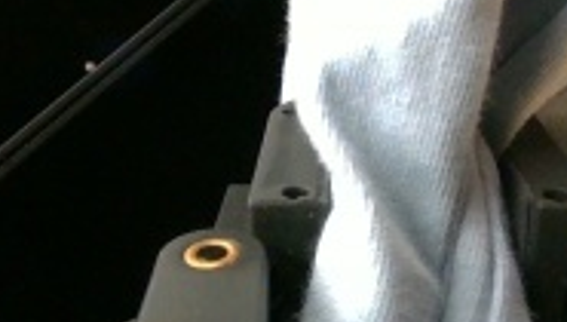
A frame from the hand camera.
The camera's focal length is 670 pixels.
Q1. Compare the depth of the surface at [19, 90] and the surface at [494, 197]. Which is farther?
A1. the surface at [19, 90]

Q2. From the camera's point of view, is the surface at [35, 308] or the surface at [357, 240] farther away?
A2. the surface at [35, 308]

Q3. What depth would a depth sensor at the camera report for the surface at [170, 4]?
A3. approximately 122.2 cm

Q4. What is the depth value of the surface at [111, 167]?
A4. approximately 118.0 cm

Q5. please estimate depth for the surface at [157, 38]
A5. approximately 119.7 cm

